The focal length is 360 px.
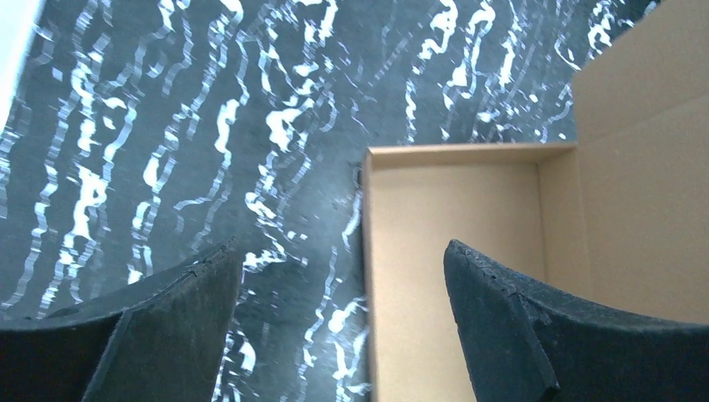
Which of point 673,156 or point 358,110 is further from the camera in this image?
point 358,110

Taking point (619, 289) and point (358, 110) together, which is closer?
point (619, 289)

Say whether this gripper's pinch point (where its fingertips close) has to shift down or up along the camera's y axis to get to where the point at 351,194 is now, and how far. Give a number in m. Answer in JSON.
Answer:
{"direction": "up", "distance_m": 0.027}

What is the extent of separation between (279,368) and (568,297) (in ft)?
0.985

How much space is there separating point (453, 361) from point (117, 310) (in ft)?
1.079

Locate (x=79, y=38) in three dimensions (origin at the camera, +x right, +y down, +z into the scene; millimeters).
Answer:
(-263, -162, 350)

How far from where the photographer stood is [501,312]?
0.313 feet

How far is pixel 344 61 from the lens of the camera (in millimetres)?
363

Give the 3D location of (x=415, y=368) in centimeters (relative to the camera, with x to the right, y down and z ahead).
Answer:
(6.3, 15.4, 33.9)

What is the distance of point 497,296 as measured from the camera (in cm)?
9.8

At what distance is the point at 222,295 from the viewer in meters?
0.125

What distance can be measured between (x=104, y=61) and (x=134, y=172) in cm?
11.5

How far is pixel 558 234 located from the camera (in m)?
0.333

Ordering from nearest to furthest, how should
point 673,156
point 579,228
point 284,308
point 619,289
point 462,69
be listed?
point 673,156
point 619,289
point 579,228
point 284,308
point 462,69

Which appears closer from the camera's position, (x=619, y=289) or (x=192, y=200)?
(x=619, y=289)

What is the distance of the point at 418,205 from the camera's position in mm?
353

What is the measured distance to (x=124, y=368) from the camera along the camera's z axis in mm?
71

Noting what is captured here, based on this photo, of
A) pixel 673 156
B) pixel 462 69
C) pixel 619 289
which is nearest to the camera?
pixel 673 156

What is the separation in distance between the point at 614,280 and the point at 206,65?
1.300 feet

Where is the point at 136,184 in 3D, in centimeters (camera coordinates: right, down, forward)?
(-20.1, -1.9, 34.1)

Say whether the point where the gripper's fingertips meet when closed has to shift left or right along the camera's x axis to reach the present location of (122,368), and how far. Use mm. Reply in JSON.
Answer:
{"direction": "left", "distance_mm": 42}

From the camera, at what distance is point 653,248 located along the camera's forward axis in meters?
0.223

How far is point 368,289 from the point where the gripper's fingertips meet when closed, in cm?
20.0

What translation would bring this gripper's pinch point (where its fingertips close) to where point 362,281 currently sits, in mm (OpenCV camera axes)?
(16, 56, 195)

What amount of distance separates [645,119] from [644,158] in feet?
0.080

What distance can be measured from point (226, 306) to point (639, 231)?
257mm

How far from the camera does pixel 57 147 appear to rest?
34.0 centimetres
